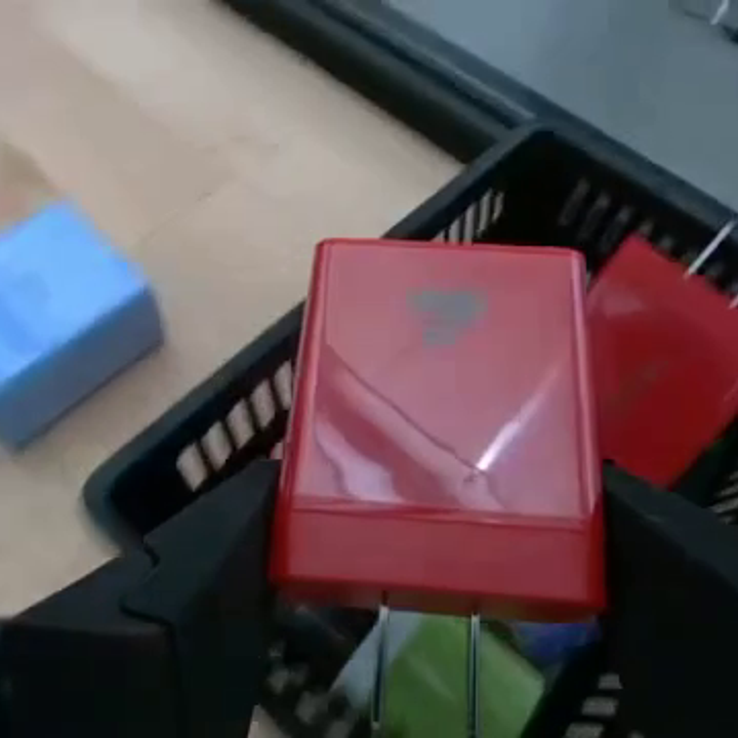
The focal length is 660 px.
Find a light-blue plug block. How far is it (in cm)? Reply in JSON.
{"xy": [25, 318], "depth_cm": 17.0}
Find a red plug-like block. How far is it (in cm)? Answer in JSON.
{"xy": [441, 503], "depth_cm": 8.8}
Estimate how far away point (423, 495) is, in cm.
8.9
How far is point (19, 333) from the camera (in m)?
0.17
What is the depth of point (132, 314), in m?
0.18
